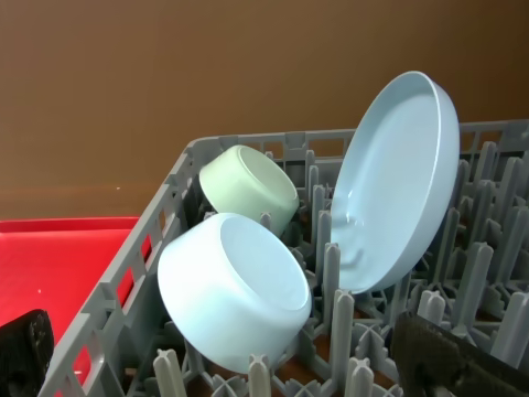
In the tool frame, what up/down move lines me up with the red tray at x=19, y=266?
7.6 inches down
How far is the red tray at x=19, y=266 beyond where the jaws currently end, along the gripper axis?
~11.7 inches
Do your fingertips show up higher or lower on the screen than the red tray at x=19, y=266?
lower
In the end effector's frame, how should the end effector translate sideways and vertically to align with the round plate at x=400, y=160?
6.2 inches to the right, 1.2 inches down
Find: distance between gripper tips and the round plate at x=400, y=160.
~11.2 inches
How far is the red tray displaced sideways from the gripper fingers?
10.2 inches to the left
